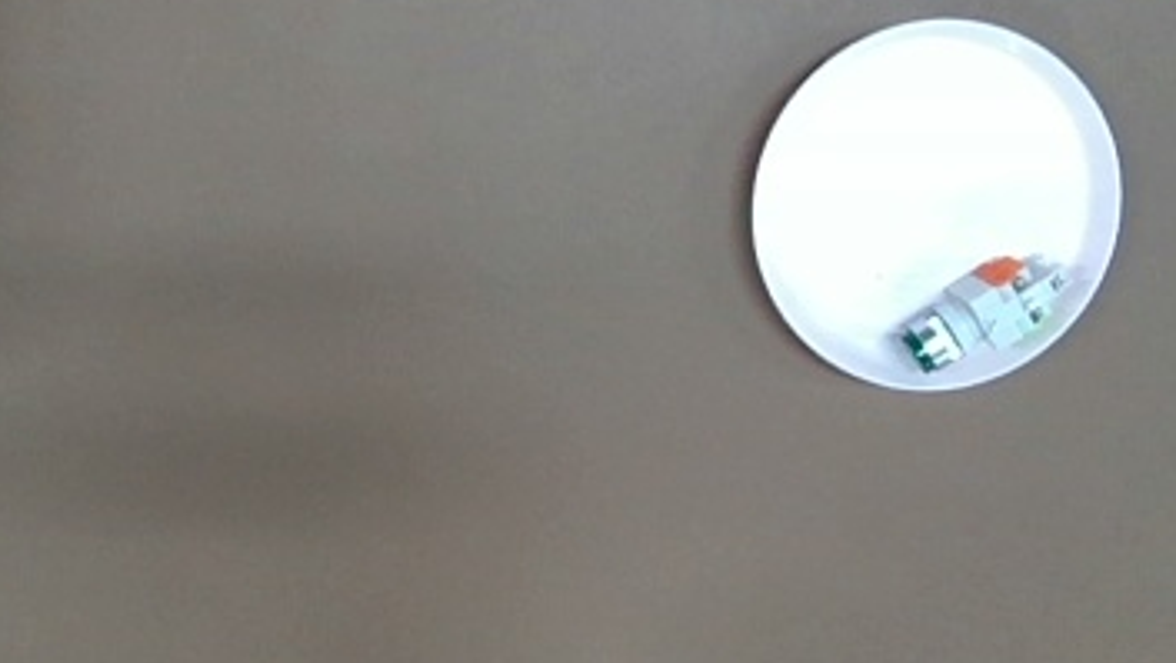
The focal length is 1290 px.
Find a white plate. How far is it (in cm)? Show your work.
Pixel: (941, 144)
Opposite edges: (754, 204), (1121, 204)
Span in the image = 1121 - 754 = 367 px
True span ≈ 18.5 cm
Depth = focal length × true span / span in the image = 1290 × 18.5 / 367 = 65.0 cm
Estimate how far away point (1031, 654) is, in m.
0.698
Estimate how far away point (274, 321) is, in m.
0.655
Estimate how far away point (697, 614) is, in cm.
68.8
